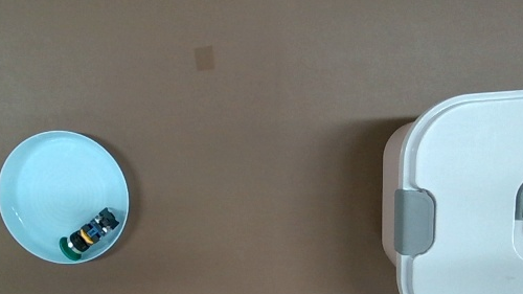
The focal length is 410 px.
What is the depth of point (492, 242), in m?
0.384
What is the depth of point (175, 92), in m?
0.533
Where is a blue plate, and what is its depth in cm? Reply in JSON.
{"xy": [33, 182], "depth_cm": 56.3}
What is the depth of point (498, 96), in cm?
36.8
